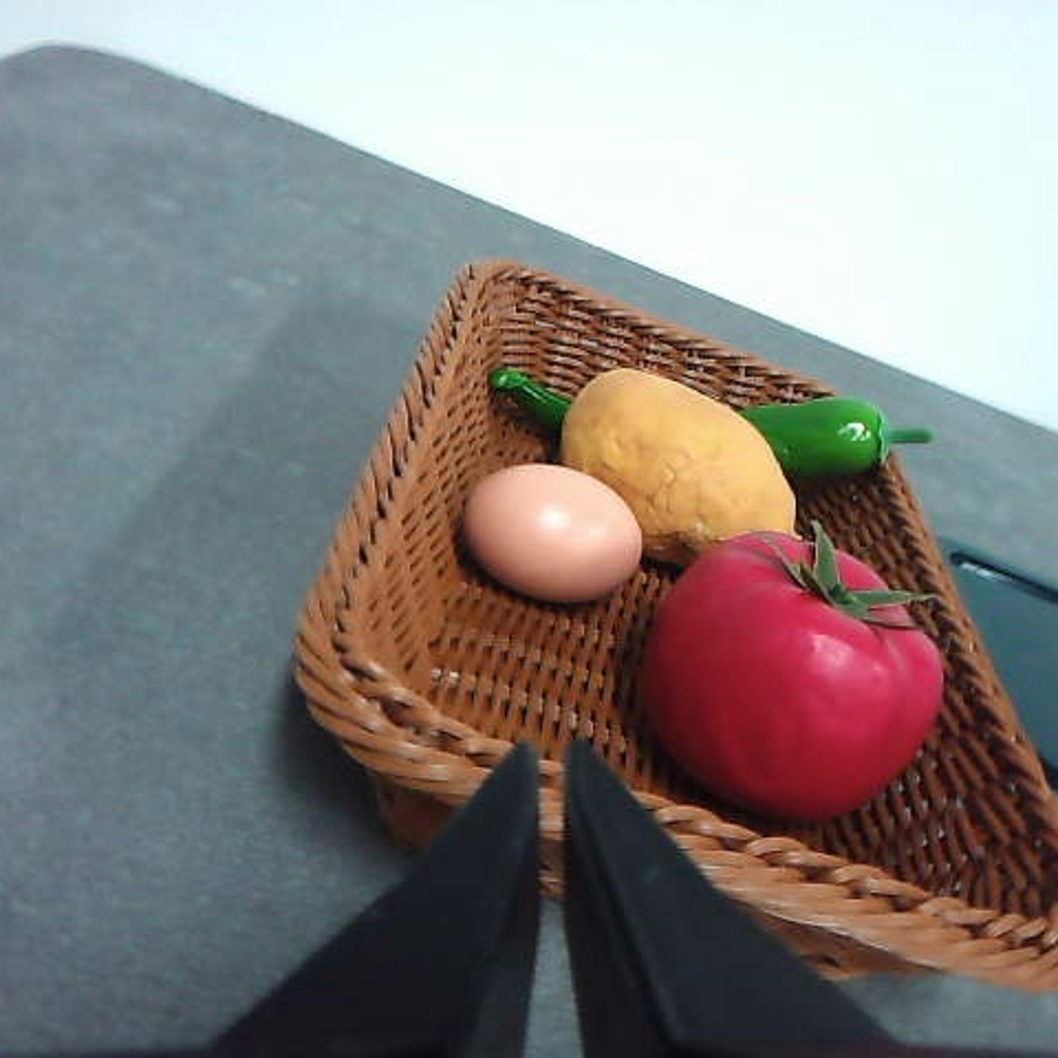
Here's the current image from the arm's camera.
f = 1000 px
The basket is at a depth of two hundred eighty-eight millimetres.
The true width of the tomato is seventy-seven millimetres.
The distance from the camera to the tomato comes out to two hundred forty-eight millimetres.
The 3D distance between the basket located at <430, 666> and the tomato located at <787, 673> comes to one hundred two millimetres.
